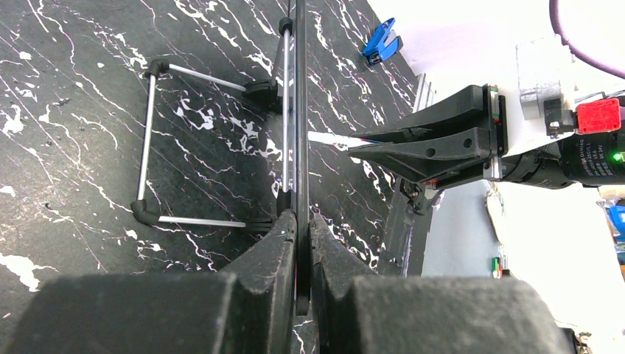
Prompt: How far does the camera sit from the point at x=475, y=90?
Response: 24.8cm.

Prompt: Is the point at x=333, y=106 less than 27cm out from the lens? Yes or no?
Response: No.

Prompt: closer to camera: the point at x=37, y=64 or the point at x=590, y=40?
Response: The point at x=37, y=64.

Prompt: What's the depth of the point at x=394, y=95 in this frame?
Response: 65.8cm.

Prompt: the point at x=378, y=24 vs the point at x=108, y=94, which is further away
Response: The point at x=378, y=24.

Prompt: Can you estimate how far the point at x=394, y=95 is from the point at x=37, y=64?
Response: 57.7cm.

